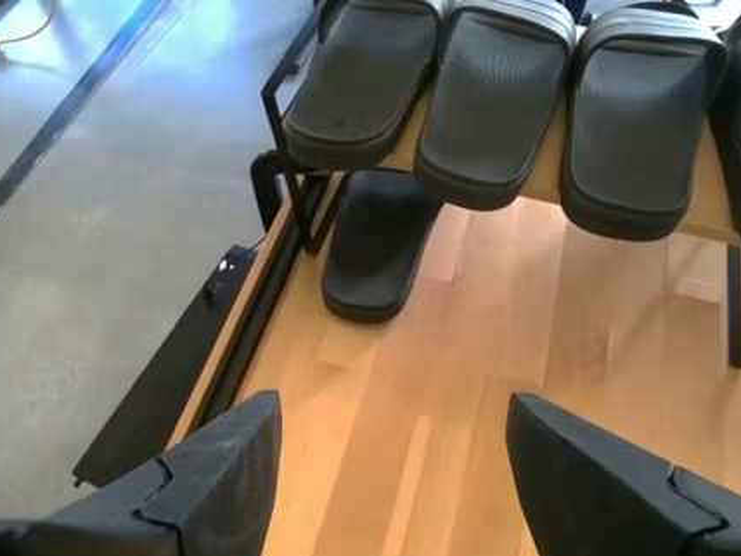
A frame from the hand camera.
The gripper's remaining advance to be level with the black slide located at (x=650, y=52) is 12.4in.
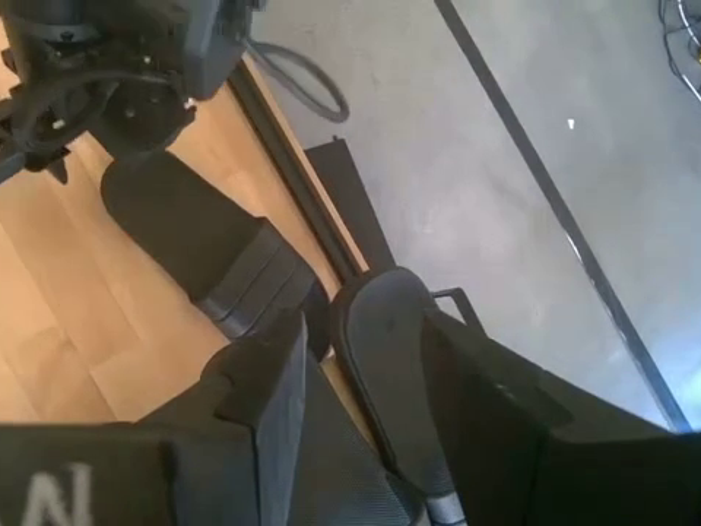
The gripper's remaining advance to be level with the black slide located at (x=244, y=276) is 11.2in.
